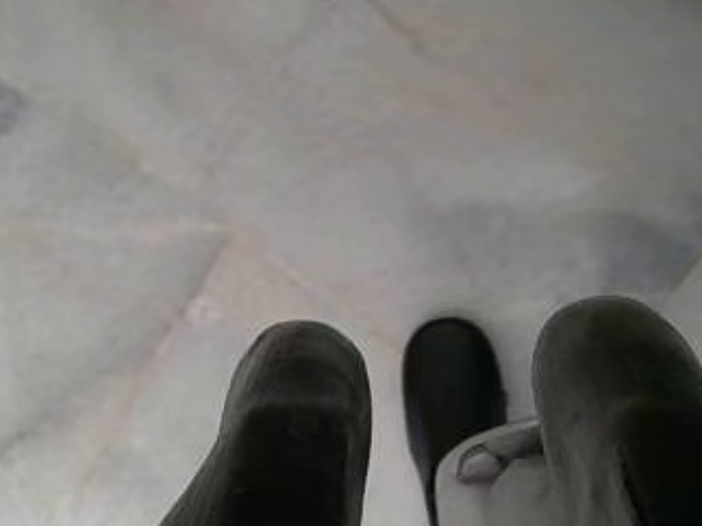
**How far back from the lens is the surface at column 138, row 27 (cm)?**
66.2 centimeters

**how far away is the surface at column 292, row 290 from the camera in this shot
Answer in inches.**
25.6 inches

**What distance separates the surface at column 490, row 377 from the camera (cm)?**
62.6 centimeters

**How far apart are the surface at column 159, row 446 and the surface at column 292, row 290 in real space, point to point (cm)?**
15.4 centimeters

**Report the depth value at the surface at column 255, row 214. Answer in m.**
0.653 meters

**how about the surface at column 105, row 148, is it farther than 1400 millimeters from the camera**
nope

